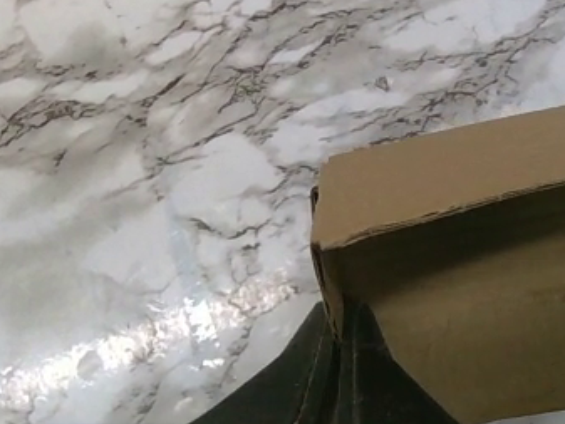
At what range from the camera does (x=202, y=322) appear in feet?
0.842

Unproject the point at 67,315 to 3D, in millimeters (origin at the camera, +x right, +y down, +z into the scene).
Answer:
(-82, 40, 264)

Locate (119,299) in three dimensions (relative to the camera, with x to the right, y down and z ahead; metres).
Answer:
(-0.062, 0.034, 0.263)

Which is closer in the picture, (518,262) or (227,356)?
(518,262)

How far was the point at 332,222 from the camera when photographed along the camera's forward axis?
11.2cm

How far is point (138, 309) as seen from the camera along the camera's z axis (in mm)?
261

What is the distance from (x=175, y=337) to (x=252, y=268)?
0.129ft

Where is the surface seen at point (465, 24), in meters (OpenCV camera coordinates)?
(0.075, -0.077, 0.266)

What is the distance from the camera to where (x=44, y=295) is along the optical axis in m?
0.267

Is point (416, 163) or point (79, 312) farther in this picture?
point (79, 312)

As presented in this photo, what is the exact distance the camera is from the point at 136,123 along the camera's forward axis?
27.5 cm

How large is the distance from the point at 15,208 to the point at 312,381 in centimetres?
20.9

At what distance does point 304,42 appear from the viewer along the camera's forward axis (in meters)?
0.273

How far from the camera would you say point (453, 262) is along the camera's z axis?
15.0 centimetres

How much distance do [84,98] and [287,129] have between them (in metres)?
0.084

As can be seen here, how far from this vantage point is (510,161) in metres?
0.118

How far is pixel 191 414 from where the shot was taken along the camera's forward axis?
0.251 m

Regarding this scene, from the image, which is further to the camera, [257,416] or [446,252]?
[446,252]

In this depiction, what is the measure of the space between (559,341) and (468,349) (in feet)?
0.070

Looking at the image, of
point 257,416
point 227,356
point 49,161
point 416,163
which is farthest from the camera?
point 49,161

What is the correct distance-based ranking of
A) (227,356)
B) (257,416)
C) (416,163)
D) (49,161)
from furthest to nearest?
(49,161), (227,356), (416,163), (257,416)

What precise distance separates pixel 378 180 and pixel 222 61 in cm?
16.1

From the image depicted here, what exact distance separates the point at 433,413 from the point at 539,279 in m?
0.076
